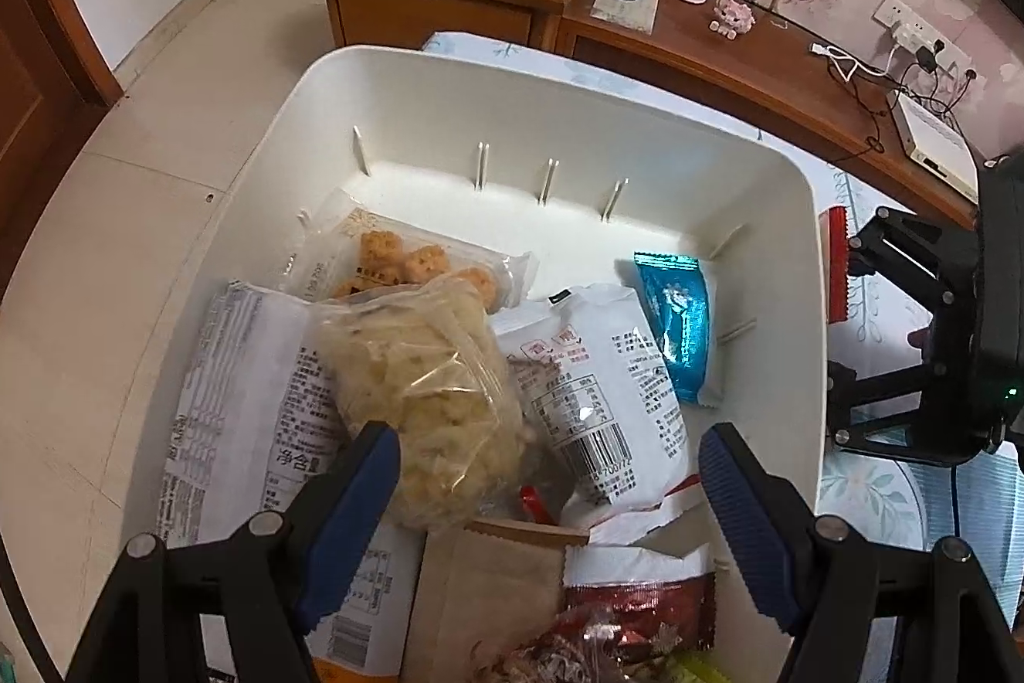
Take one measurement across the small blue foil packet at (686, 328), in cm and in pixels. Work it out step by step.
Physical size: about 8.2 cm
Edge pixels: (668, 254), (705, 406)
Size in pixels = sqrt((705 - 668)^2 + (406 - 254)^2) = 156 px
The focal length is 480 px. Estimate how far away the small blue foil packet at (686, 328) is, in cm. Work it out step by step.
Depth = focal length * physical size / size in pixels = 480 * 8.2 / 156 = 25.2 cm
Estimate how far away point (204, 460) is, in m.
0.127
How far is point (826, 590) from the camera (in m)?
0.055
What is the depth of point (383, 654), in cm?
13.0
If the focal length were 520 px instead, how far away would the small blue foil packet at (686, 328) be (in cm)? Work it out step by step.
Depth = focal length * physical size / size in pixels = 520 * 8.2 / 156 = 27.3 cm
